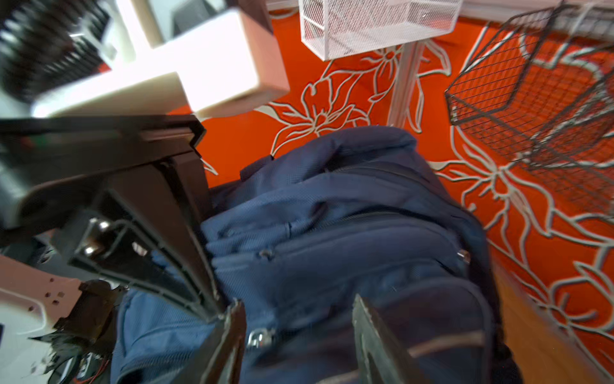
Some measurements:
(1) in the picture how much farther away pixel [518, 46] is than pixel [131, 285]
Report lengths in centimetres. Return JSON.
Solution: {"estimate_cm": 22.8}
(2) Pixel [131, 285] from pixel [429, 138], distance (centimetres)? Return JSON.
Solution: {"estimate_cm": 65.8}
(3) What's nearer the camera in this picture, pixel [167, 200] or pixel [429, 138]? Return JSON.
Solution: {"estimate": "pixel [167, 200]"}
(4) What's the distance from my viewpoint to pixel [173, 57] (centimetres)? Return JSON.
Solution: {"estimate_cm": 6.8}
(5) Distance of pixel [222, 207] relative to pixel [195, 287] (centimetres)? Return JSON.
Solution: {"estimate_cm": 4.1}
